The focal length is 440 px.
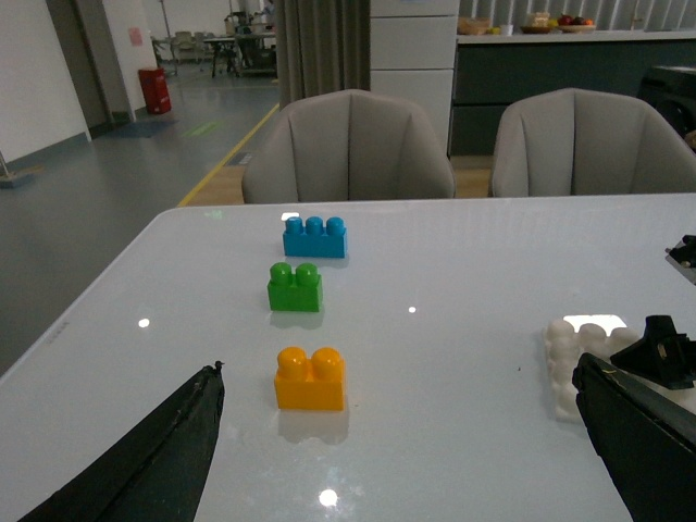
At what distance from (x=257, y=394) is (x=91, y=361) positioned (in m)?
0.21

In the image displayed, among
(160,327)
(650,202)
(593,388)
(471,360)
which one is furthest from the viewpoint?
(650,202)

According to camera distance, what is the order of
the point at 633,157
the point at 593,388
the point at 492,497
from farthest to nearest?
the point at 633,157 > the point at 492,497 > the point at 593,388

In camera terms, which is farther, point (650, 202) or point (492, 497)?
point (650, 202)

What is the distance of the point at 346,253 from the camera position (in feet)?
2.28

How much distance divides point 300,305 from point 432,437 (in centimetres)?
23.7

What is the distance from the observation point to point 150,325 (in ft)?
1.81

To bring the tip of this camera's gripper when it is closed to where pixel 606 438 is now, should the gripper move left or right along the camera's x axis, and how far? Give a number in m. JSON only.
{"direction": "right", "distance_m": 0.043}

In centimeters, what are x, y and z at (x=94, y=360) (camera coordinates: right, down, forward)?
(-29.5, 10.7, 49.9)

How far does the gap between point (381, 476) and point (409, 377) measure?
0.388ft

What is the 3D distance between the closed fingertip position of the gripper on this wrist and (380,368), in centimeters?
37.8

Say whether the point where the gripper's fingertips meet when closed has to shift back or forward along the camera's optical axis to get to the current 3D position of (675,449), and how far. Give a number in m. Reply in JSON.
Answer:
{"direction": "back", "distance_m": 0.030}

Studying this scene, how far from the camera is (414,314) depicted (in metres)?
0.55

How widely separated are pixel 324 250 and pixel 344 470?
36.8cm

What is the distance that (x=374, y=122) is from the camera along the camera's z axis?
38.74 inches

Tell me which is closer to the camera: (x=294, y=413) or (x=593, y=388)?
(x=593, y=388)

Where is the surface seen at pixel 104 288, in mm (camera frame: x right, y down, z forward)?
(-358, 31, 635)

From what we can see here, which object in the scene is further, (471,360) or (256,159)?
(256,159)

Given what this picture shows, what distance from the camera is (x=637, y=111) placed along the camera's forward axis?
982mm

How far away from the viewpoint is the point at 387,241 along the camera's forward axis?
732 millimetres

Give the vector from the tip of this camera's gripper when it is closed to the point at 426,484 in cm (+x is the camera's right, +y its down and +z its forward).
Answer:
(5.5, 15.5, 25.0)

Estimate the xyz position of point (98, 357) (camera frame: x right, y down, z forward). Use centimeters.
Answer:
(-29.3, 10.4, 50.4)

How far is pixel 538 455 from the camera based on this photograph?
37.0cm

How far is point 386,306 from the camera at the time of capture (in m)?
0.57

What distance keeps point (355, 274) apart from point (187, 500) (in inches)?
22.08

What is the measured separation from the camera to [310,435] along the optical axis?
1.298 feet

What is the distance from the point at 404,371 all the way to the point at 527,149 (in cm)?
77.6
